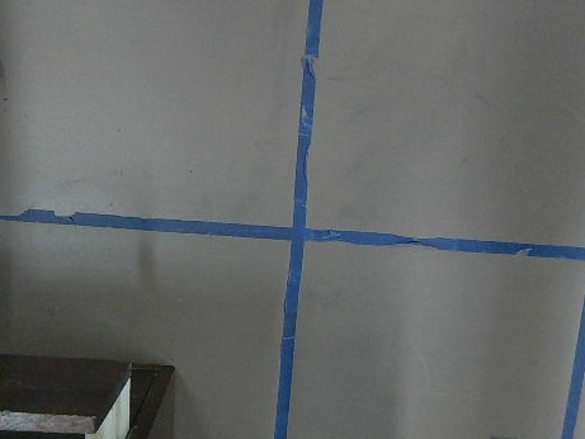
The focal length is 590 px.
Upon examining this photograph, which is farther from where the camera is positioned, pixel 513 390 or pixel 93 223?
pixel 513 390

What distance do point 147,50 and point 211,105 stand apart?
0.06m

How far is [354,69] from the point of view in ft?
1.49

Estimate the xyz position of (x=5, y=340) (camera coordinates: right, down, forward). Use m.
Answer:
(-0.230, 0.097, 0.457)

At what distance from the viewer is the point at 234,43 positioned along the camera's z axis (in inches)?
17.53

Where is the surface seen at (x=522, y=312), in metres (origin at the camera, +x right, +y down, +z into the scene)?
(0.184, 0.075, 0.483)

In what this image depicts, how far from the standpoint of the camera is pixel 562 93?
46.6cm

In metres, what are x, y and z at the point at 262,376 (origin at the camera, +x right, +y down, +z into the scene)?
(-0.025, 0.127, 0.474)

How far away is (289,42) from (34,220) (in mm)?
238

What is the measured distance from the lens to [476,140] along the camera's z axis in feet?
1.53

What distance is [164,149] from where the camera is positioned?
0.45 m

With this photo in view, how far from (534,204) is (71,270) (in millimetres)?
367

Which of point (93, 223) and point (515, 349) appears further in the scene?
point (515, 349)

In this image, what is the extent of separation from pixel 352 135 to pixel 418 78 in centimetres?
6.5

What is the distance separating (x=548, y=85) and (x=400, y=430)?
0.972 ft

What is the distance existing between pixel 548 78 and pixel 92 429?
1.324ft

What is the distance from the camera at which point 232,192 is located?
0.46 meters

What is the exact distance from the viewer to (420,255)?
1.548 ft

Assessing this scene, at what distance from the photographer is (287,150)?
456mm

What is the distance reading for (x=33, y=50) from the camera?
43.6cm

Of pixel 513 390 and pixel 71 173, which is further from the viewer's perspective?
pixel 513 390
